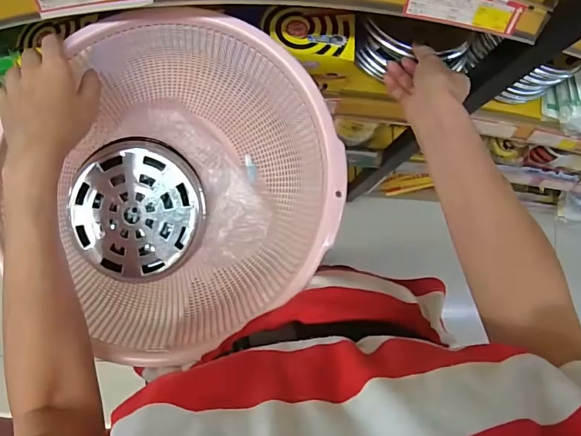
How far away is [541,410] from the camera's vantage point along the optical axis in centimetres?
19.0

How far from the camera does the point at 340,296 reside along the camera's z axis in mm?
388

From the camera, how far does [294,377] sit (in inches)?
10.73

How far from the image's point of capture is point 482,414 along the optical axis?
0.20 meters

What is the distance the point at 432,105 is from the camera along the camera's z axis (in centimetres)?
40.1

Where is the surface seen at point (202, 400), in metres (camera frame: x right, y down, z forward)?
(-0.051, 0.104, 0.256)

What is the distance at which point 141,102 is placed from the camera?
18.45 inches

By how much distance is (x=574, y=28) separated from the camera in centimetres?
32.1

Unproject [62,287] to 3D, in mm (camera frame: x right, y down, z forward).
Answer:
(-167, 45, 318)

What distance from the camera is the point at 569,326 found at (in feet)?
0.96

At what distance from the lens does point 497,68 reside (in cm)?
42.9
